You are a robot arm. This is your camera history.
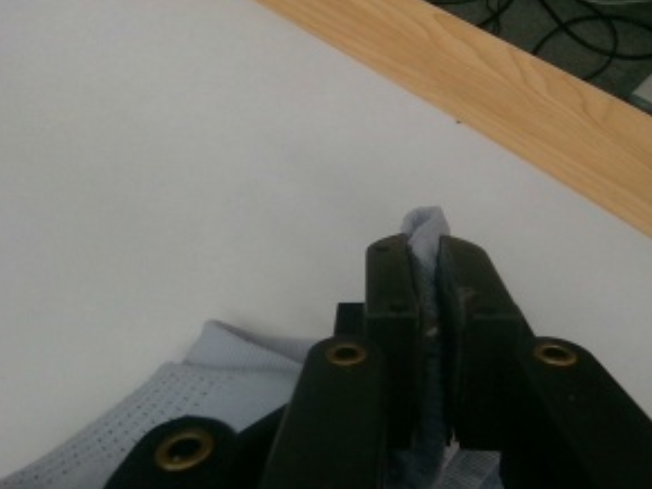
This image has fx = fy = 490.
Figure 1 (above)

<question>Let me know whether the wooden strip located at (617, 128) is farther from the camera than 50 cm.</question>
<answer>No</answer>
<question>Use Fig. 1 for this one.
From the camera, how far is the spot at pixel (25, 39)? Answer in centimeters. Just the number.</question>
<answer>28.6</answer>
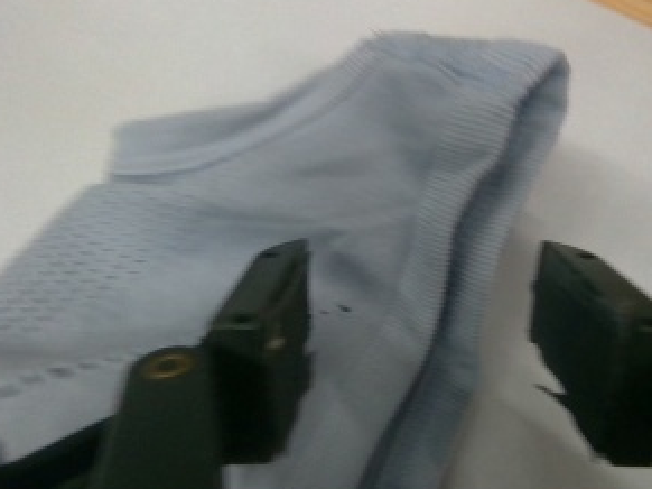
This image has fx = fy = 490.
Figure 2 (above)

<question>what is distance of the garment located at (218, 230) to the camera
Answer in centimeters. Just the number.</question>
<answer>11.4</answer>
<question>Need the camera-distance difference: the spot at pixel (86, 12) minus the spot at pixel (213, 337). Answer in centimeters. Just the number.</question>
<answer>14.1</answer>
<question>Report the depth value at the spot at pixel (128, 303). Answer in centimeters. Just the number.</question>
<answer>10.6</answer>
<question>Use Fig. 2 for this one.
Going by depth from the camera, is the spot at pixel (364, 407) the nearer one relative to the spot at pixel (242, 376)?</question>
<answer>No</answer>
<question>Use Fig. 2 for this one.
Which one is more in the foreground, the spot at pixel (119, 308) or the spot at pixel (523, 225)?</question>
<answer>spot at pixel (119, 308)</answer>
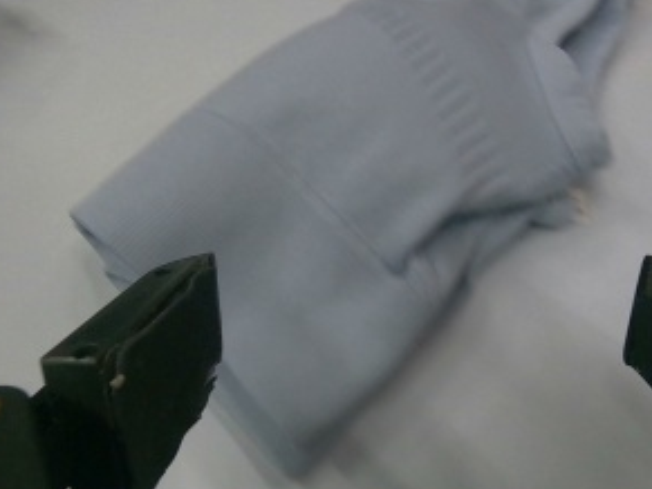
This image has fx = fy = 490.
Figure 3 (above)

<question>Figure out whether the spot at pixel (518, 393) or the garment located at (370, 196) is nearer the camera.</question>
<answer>spot at pixel (518, 393)</answer>
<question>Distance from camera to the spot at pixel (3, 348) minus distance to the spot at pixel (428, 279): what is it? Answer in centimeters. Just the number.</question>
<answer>2.6</answer>
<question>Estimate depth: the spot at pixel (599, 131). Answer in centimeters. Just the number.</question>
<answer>19.5</answer>
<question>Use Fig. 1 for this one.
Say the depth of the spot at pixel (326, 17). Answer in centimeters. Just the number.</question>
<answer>32.0</answer>
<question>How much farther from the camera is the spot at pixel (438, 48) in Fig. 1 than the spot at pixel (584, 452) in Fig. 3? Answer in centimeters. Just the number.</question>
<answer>17.1</answer>
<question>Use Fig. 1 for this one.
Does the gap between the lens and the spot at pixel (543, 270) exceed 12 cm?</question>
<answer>Yes</answer>
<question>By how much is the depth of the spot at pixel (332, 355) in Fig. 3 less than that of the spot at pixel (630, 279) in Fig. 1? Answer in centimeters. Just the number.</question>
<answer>3.0</answer>
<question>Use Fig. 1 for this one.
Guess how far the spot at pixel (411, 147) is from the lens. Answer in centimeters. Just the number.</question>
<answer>22.7</answer>
